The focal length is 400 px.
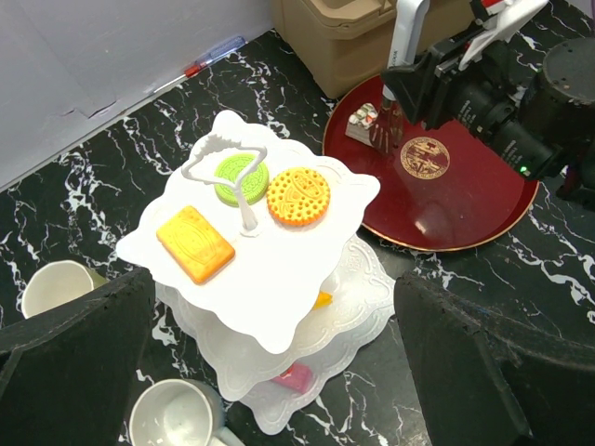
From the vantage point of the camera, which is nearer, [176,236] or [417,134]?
[176,236]

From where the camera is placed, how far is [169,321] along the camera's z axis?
1.742 ft

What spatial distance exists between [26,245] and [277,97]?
45.0 centimetres

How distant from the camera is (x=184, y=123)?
0.647 meters

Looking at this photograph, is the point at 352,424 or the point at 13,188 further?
the point at 13,188

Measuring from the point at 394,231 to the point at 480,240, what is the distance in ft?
0.364

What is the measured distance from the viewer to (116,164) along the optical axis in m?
0.623

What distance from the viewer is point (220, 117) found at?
330 mm

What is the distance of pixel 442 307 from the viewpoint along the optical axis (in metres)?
0.108

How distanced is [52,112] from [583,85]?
0.667m

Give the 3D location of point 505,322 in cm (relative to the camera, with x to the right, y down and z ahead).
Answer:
(4.8, 2.3, 9.5)

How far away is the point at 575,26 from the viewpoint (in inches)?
26.88

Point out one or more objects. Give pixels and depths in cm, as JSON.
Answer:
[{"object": "stand", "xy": [302, 252], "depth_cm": 29.0}]

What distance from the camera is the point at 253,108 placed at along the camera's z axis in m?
0.651

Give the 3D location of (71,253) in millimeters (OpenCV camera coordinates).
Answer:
(-332, 44, 572)

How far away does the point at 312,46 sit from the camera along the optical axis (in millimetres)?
581

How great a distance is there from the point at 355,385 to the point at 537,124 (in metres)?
0.347

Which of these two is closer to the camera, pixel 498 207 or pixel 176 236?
pixel 176 236
